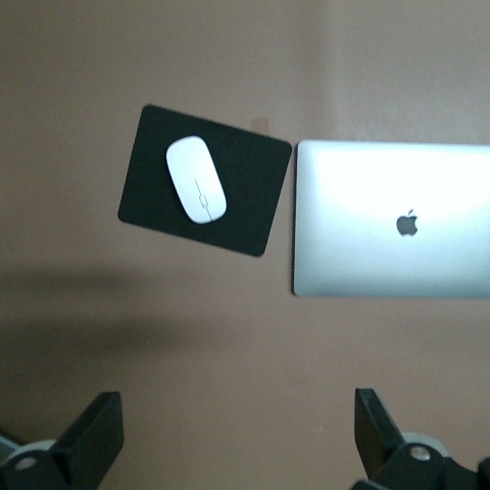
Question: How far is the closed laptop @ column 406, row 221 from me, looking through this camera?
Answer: About 54 cm

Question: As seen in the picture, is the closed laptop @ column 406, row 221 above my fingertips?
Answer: Yes

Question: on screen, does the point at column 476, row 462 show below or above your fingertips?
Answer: Below

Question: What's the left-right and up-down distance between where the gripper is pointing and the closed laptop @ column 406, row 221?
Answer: 20 cm to the right / 7 cm up

